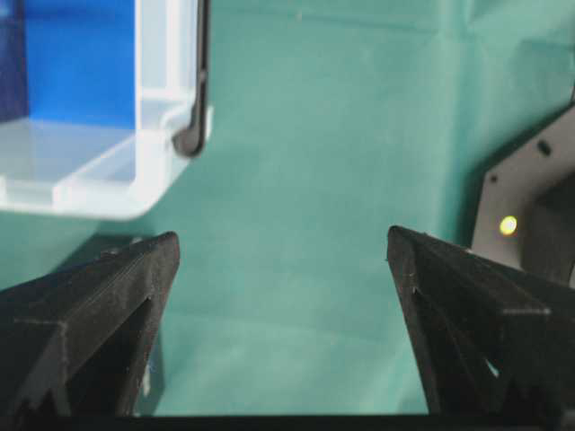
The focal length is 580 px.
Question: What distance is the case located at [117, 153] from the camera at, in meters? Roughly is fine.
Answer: roughly 0.36 m

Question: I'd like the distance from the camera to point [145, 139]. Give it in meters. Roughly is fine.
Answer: roughly 0.28 m

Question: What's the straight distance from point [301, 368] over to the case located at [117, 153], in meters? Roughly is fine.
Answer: roughly 0.25 m

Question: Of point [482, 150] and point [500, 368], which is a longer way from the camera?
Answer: point [482, 150]

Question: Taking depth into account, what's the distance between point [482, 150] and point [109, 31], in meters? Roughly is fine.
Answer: roughly 0.28 m

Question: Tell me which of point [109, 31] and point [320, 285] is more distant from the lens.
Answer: point [320, 285]

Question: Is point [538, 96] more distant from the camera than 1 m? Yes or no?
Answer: no

